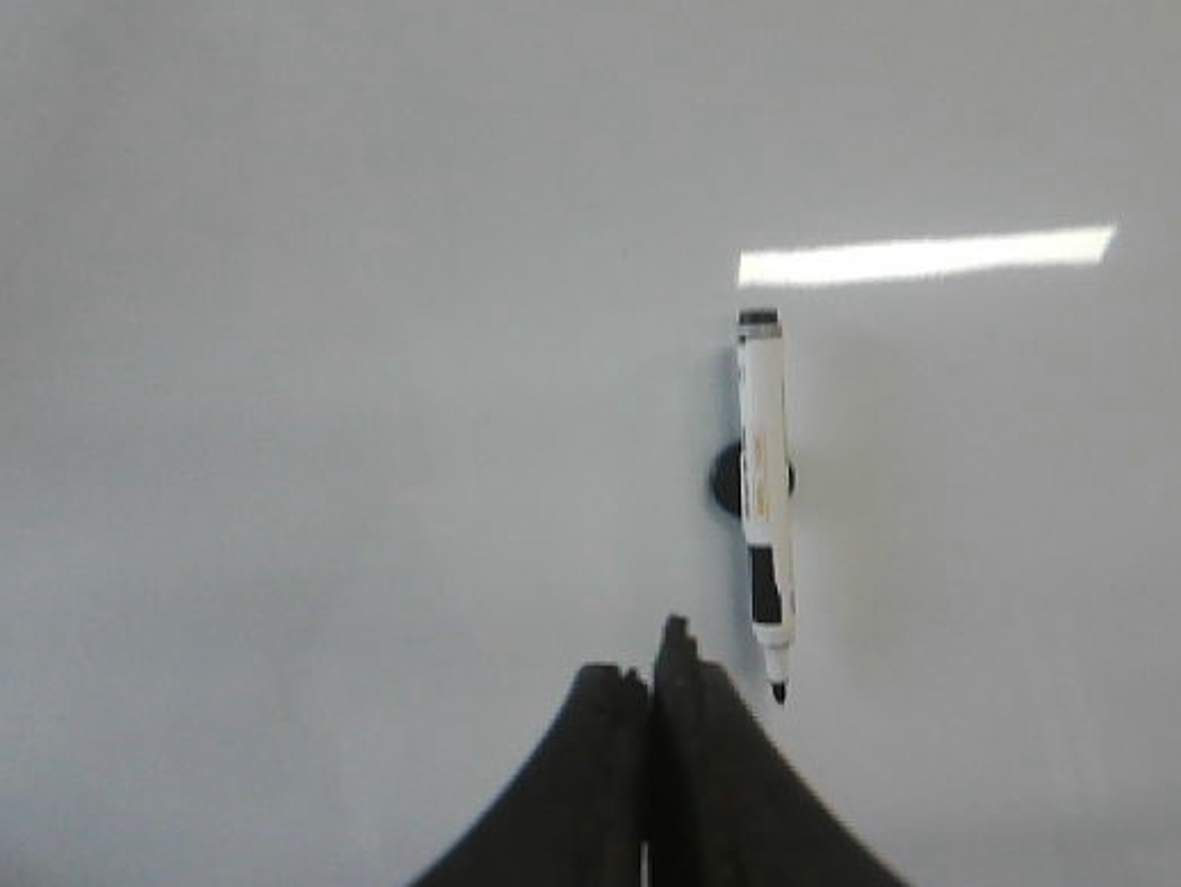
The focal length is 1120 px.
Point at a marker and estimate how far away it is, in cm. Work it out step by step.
Position in the image: (758, 345)
Edge pixels: (758, 310), (773, 693)
Size in pixels = √((773 - 758)² + (693 - 310)²) = 383 px
Actual size ≈ 13.1 cm
Distance from the camera = focal length × actual size / size in pixels = 1120 × 13.1 / 383 = 38.3 cm
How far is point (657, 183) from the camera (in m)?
0.383
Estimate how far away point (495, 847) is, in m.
0.083
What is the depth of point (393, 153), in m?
0.383
